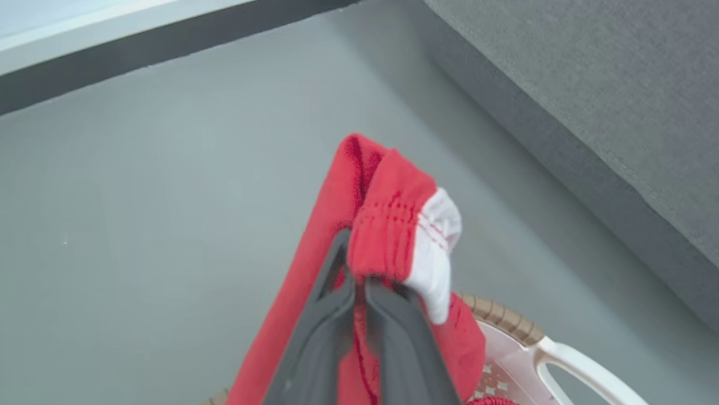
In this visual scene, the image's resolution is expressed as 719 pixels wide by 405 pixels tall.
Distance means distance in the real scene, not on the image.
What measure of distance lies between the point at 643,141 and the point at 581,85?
6.2 cm

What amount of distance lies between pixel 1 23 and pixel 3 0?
0.81 inches

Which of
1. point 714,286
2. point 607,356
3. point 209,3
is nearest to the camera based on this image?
point 714,286

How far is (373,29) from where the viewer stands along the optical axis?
1.707 feet

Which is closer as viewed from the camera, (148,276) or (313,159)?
(148,276)

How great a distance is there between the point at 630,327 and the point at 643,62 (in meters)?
0.252

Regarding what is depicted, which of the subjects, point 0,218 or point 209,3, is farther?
point 209,3

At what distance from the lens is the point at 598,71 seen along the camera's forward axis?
0.287 metres

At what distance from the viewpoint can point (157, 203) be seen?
34.6cm

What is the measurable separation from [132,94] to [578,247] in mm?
494

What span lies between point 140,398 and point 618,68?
41.8 centimetres

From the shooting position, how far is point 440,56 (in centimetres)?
42.2

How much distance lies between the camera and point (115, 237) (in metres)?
0.323

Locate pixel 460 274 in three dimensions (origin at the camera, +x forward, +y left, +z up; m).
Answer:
(0.364, -0.097, -0.068)

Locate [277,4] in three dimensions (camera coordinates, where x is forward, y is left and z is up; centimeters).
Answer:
(47.1, 9.7, 23.5)

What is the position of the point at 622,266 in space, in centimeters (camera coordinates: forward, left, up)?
(39.9, -27.9, -6.7)

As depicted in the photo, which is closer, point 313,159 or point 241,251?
point 241,251

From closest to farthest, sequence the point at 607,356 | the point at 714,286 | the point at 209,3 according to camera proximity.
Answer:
the point at 714,286 < the point at 607,356 < the point at 209,3

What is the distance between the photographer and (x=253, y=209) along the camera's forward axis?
362 millimetres

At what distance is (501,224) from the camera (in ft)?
1.320

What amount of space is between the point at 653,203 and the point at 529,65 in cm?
14.8

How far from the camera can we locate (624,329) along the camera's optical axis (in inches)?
14.29

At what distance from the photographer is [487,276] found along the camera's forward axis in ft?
1.210
